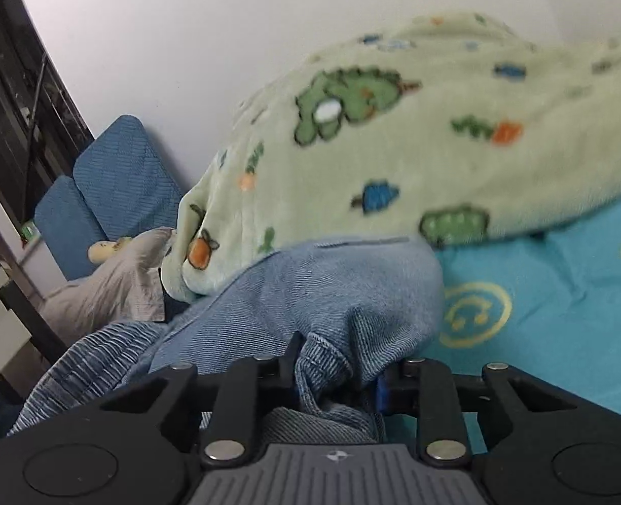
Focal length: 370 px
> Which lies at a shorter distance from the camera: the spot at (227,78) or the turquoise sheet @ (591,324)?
The turquoise sheet @ (591,324) is closer.
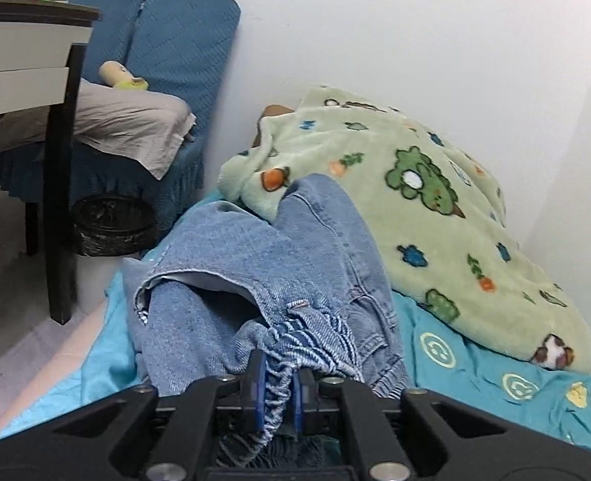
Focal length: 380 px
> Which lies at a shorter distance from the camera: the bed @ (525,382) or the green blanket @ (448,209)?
The bed is closer.
